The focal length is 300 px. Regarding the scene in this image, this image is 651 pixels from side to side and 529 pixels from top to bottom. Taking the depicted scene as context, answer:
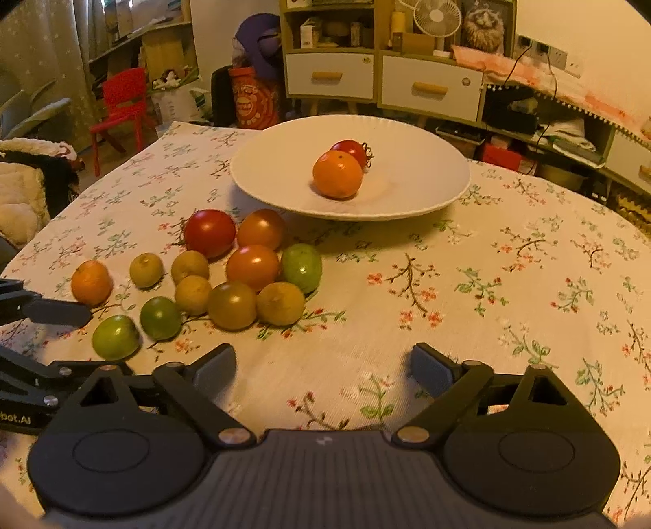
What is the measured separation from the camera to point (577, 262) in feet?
0.634

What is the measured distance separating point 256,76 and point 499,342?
1380mm

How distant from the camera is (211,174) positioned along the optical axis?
31.0 centimetres

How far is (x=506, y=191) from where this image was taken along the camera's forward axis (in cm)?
27.0

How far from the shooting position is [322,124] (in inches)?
12.14

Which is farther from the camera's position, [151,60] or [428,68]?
[151,60]

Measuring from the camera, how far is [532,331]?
0.155 metres

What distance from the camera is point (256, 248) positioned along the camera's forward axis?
187 mm

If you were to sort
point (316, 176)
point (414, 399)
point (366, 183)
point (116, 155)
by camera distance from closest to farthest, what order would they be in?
point (414, 399) → point (316, 176) → point (366, 183) → point (116, 155)

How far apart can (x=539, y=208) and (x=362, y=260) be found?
208 millimetres

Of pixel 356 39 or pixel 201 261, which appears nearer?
pixel 201 261

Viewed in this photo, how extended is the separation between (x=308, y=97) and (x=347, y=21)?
1.250 feet

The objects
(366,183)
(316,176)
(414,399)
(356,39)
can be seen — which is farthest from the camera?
(356,39)

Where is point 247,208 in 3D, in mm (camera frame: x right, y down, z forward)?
(-66, -60, 255)

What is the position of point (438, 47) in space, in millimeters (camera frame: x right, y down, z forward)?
(433, -861, 832)

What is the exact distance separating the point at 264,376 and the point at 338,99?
3.770 feet

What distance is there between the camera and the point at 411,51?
79.2cm

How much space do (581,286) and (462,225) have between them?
0.117m

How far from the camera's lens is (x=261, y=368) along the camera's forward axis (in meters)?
0.154

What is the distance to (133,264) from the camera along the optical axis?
192 mm

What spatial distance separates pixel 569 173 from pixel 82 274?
134.1cm

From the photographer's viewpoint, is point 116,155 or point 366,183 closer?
point 366,183

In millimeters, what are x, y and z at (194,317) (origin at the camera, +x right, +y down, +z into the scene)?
(-82, 26, 181)
